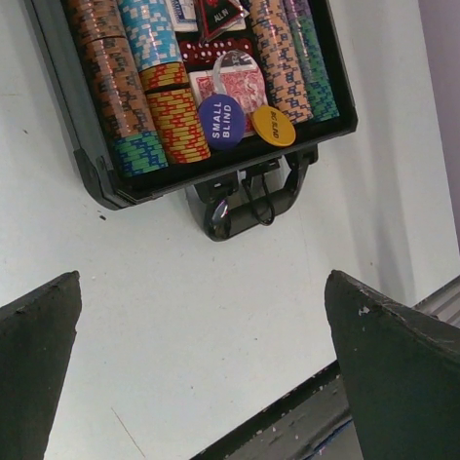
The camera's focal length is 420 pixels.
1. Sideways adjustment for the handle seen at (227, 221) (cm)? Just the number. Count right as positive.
+2
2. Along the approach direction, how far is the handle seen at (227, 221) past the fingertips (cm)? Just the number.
16
